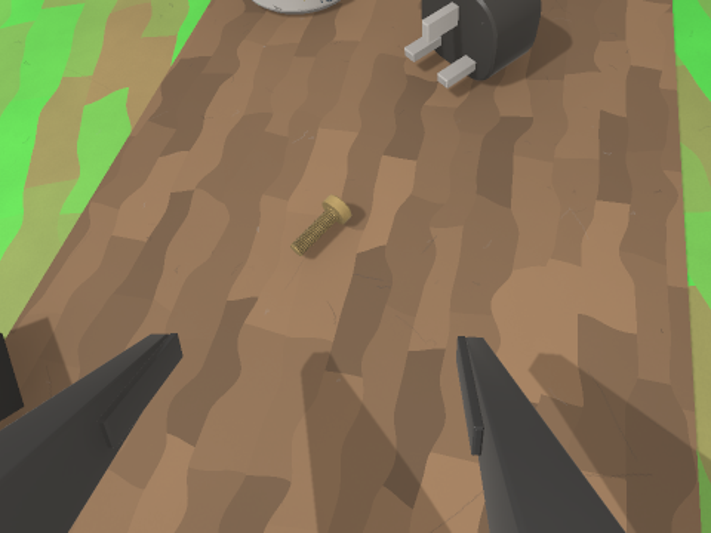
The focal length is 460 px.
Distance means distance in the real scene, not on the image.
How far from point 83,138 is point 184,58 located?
6.2 centimetres

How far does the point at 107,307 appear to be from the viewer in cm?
17.6

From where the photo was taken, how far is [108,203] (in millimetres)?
199

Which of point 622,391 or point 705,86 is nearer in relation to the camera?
point 622,391

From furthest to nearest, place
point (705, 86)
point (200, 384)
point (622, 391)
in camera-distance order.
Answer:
point (705, 86), point (200, 384), point (622, 391)

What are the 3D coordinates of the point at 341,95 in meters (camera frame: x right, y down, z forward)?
(-0.006, -0.078, 0.209)

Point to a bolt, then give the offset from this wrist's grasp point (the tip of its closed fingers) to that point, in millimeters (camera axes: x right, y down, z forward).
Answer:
[322, 224], offset (-3, -35, 57)

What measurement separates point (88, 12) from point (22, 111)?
7.4 centimetres

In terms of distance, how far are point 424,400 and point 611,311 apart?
0.226ft

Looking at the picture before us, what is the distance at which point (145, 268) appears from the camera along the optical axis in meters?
0.18

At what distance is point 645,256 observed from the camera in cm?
15.3

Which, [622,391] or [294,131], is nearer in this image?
[622,391]

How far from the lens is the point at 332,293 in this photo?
16.5 centimetres

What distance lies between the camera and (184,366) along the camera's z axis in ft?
0.53

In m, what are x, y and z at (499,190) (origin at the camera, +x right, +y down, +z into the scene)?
(0.056, -0.030, 0.174)

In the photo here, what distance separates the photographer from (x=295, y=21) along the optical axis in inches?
9.32

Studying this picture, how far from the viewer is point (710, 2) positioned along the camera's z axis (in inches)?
8.12

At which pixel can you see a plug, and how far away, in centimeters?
(476,36), 18.2 centimeters

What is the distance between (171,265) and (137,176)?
1.97 inches
